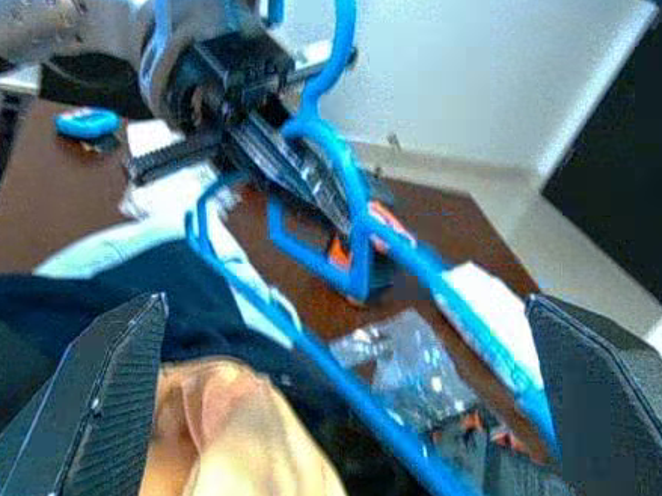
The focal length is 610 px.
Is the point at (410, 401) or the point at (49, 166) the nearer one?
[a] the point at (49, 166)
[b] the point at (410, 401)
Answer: b
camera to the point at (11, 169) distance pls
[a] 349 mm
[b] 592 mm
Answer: b
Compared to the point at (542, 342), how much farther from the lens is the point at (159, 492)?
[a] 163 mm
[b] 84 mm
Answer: a
